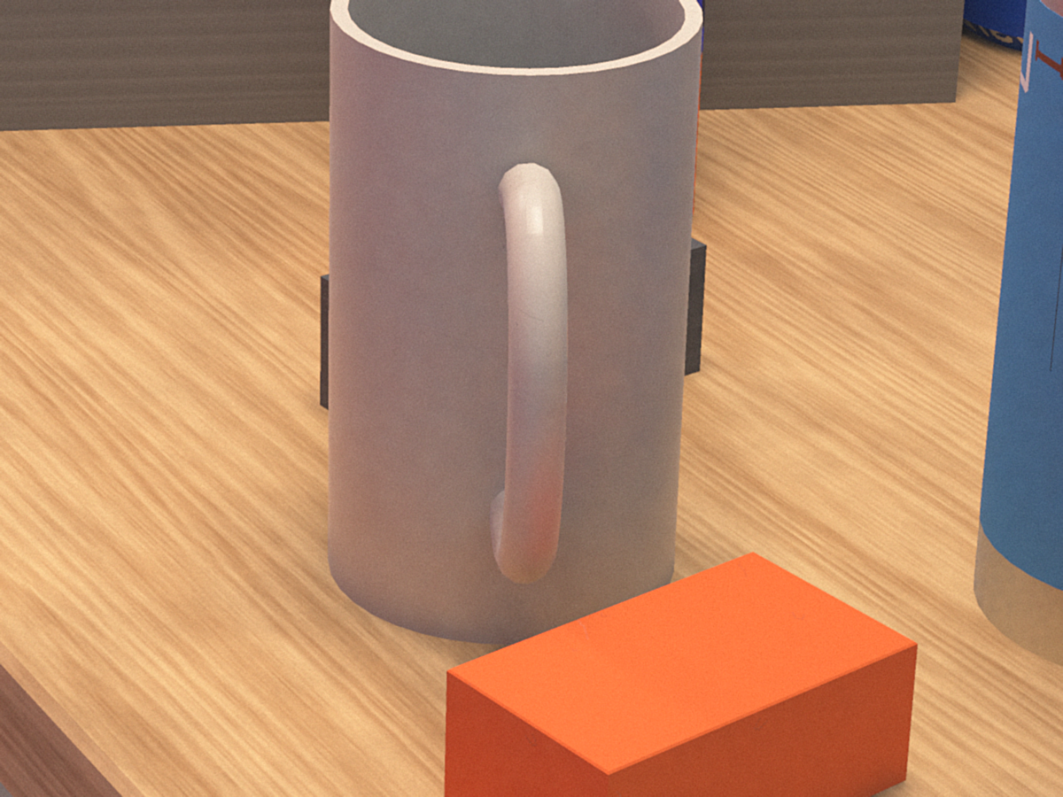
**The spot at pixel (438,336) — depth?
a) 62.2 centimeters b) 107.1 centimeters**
a)

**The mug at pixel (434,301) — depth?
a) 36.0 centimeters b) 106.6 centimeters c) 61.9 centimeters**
c)

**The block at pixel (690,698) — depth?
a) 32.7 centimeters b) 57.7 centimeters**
b)

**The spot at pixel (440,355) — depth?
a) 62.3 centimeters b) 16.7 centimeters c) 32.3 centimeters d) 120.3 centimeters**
a)

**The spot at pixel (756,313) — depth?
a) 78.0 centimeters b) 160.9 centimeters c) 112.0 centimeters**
a)

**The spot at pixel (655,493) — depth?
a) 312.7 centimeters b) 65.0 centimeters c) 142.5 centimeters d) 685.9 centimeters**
b)

